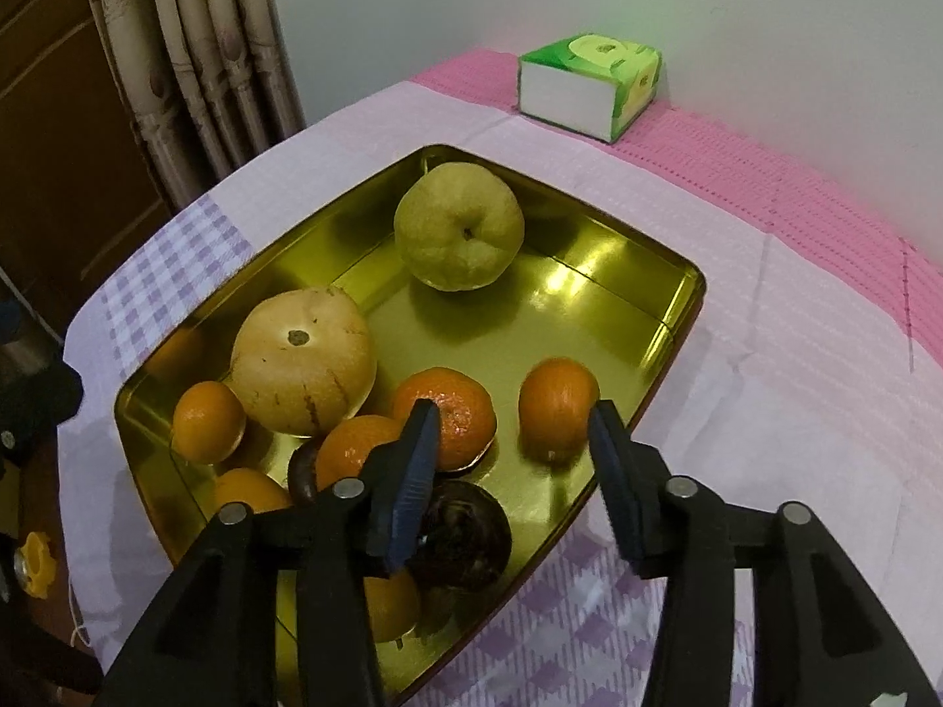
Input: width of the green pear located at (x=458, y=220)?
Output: 6.2 centimeters
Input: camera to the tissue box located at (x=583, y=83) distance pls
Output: 28.9 centimeters
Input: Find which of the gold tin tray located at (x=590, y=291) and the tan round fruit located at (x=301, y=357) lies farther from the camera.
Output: the gold tin tray
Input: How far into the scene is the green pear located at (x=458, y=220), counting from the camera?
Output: 17.9 centimeters
